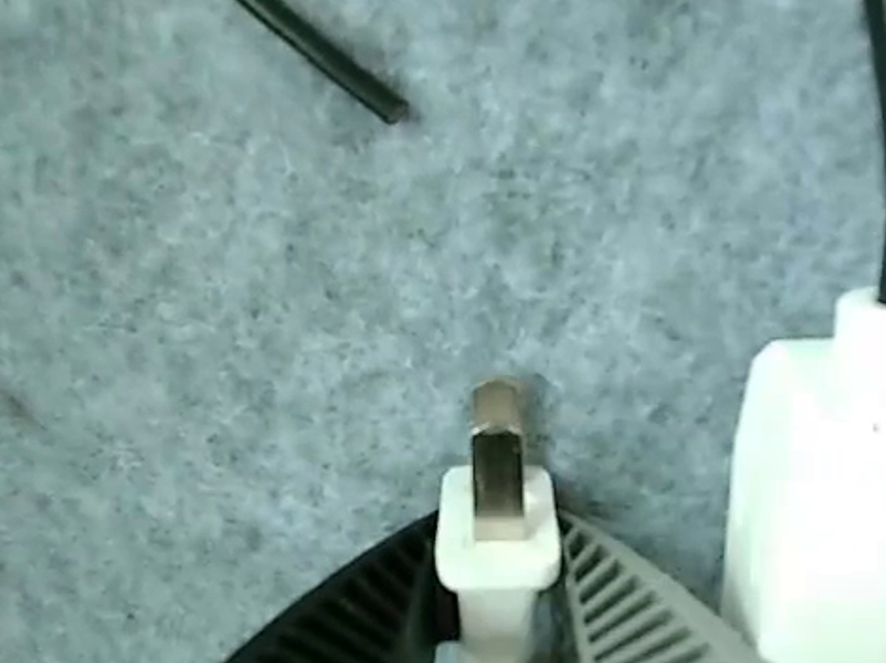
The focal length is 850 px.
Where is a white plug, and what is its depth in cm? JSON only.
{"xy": [500, 530], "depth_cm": 10.6}
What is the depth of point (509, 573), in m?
0.104
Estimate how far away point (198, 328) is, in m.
0.117
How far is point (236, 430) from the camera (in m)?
0.122
